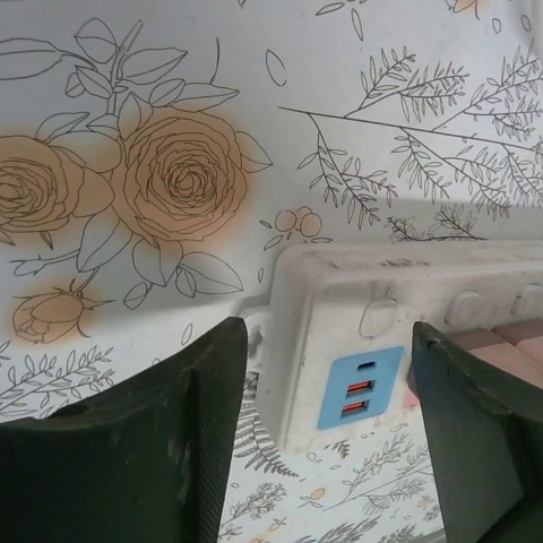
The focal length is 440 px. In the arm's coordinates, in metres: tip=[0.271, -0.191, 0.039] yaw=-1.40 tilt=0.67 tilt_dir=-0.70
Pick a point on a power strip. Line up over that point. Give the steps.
Power strip: pixel (343, 311)
Spot straight below the gripper: (328, 328)
Error right in the picture ≈ 0.005 m
Error up in the picture ≈ 0.006 m
Picture right, in the arm's axes = (cos(yaw), sin(yaw)) = (cos(-1.40), sin(-1.40)) = (0.170, -0.985)
Picture up, in the arm's axes = (-sin(yaw), cos(yaw)) = (0.985, 0.170)
Move = error right * picture right + error up * picture up = 0.005 * (0.170, -0.985) + 0.006 * (0.985, 0.170) = (0.007, -0.004) m
Goal = tip + move = (0.271, -0.191) + (0.007, -0.004) = (0.278, -0.195) m
Length of the move = sqrt(0.007^2 + (-0.004)^2) = 0.008 m
Lined up before moving (within 0.02 m)? 0.008 < 0.02, so yes
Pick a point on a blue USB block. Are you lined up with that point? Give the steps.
Blue USB block: pixel (360, 384)
Spot straight below the gripper: (328, 328)
Error right in the picture ≈ 0.013 m
Error up in the picture ≈ -0.028 m
Picture right, in the arm's axes = (cos(yaw), sin(yaw)) = (cos(-1.40), sin(-1.40)) = (0.170, -0.985)
Picture up, in the arm's axes = (-sin(yaw), cos(yaw)) = (0.985, 0.170)
Move = error right * picture right + error up * picture up = 0.013 * (0.170, -0.985) + (-0.028) * (0.985, 0.170) = (-0.025, -0.018) m
Goal = tip + move = (0.271, -0.191) + (-0.025, -0.018) = (0.246, -0.209) m
Length of the move = sqrt((-0.025)^2 + (-0.018)^2) = 0.031 m
Lined up (within 0.02 m)? 0.031 >= 0.02, so no
